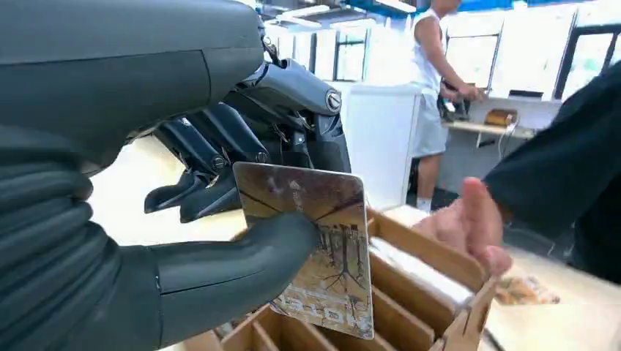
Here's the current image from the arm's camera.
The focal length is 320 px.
closest to cam between the point at (466, 314) and the point at (420, 250)?

point at (466, 314)

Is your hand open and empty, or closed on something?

Closed on a card

The point at (135, 201) is how far from the camera, in m? Number only.

0.620

Is the separation between the point at (465, 294) and the camera under 0.5 m?

Yes

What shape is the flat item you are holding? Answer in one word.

Rectangular

Report the depth difference of the point at (395, 255) with respect to the box at (439, 289). I need it in m. Number only.

0.036

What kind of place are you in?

A bright indoor workspace

